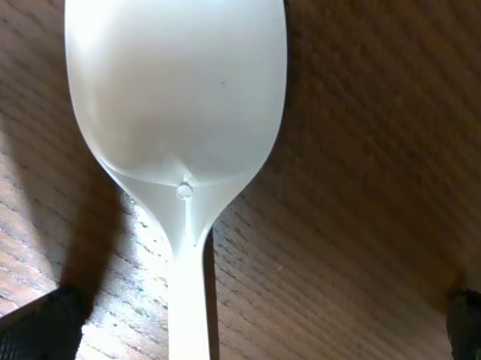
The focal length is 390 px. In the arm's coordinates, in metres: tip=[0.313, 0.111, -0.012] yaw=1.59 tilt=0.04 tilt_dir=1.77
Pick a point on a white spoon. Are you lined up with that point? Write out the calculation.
White spoon: pixel (176, 25)
Going straight down, the gripper lands at: (255, 305)
Offset right in the image ≈ -0.014 m
Offset up in the image ≈ 0.066 m
Image right, in the arm's axes = (cos(yaw), sin(yaw)) = (cos(1.59), sin(1.59)) = (-0.019, 1.000)
Image up, in the arm's axes = (-sin(yaw), cos(yaw)) = (-1.000, -0.019)
Move = offset right × image right + offset up × image up = -0.014 × (-0.019, 1.000) + 0.066 × (-1.000, -0.019) = (-0.066, -0.015) m
Target = tip + move = (0.313, 0.111) + (-0.066, -0.015) = (0.247, 0.096) m
Length of the move = √((-0.066)² + (-0.015)²) = 0.068 m
Lined up (within 0.02 m)? 0.068 ≥ 0.02, so no
